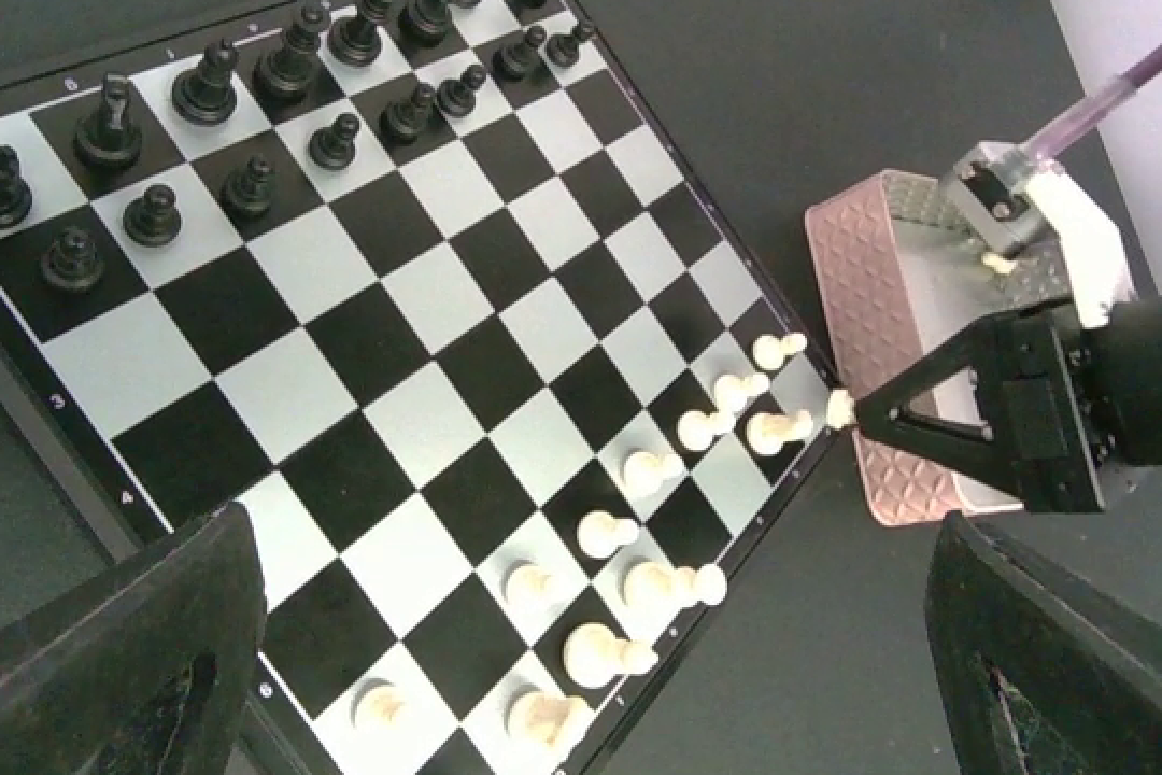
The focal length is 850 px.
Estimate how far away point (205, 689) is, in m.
0.084
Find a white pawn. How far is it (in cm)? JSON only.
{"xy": [597, 655], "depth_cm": 27.2}
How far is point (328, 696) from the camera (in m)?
0.236
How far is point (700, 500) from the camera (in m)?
0.331
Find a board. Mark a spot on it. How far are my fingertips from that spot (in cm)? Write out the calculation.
Where the fingertips would meet: pixel (599, 566), depth ≈ 9.6 cm
Board: pixel (420, 364), depth ≈ 28.6 cm
Ahead = object depth - fingertip depth = 28.6 - 9.6 = 19.0 cm
Right of the fingertips ≈ -5.9 cm
Down from the fingertips ≈ -0.3 cm
Total distance = √(ahead² + right² + down²) = √(19.0² + (-5.9)² + (-0.3)²) = 19.9 cm
